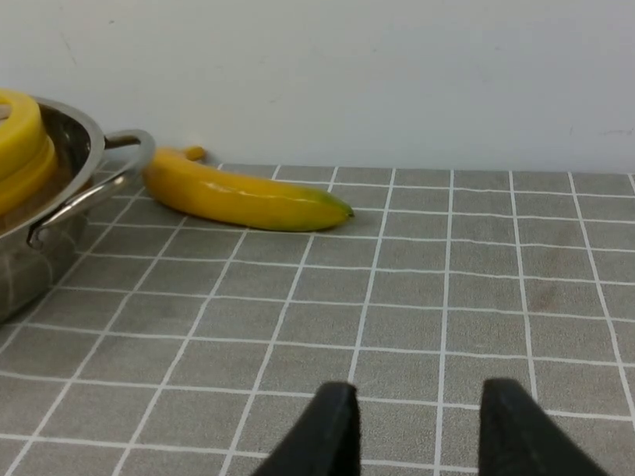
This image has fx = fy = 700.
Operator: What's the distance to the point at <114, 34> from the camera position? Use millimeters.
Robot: The depth is 528 mm.
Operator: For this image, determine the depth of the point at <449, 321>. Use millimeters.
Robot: It's 376 mm away.
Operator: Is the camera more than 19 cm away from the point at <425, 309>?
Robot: yes
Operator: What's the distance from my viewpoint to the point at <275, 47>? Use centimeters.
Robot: Looks like 51.5 cm.
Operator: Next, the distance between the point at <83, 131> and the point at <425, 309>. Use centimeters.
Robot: Close to 22.2 cm.
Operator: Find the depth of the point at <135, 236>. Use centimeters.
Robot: I'd estimate 47.5 cm.
